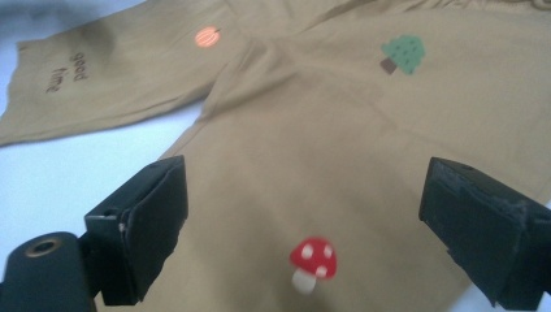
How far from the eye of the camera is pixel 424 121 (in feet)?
0.59

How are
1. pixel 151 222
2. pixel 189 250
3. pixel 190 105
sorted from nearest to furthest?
pixel 151 222 → pixel 189 250 → pixel 190 105

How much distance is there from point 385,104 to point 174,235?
0.16 meters

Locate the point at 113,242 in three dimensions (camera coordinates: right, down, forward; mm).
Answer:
(-35, 19, 60)

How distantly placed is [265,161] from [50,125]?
0.17 metres

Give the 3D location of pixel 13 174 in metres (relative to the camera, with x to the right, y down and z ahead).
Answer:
(-0.182, 0.013, 0.195)

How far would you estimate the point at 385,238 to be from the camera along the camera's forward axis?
14.6cm

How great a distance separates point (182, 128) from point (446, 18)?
0.24m

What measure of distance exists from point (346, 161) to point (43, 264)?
0.15m

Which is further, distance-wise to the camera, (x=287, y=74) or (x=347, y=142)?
(x=287, y=74)

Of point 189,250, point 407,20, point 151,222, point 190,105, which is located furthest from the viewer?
point 407,20

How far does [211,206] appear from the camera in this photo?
16.7 cm

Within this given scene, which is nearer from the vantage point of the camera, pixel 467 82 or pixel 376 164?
pixel 376 164

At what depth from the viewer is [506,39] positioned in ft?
0.69

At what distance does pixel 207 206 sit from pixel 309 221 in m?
0.06

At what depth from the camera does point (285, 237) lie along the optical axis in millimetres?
152

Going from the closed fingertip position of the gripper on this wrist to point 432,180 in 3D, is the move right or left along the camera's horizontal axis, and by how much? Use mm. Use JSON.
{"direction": "right", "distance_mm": 40}

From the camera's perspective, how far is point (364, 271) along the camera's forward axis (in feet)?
0.46

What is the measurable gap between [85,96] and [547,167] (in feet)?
1.07

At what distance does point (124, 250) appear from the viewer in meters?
0.06

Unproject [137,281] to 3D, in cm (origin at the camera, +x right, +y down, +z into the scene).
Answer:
(-3.1, 2.8, 6.4)

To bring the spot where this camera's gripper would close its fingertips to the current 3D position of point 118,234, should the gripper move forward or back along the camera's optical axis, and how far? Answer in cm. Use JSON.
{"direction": "back", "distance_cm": 5.3}

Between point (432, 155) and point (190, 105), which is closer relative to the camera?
point (432, 155)

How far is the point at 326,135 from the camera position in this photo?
0.18 m

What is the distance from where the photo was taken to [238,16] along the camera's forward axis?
0.27m

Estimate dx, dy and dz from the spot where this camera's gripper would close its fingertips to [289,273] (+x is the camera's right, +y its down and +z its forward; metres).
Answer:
(-0.002, 0.053, 0.030)

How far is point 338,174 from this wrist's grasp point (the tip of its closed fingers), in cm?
6.3
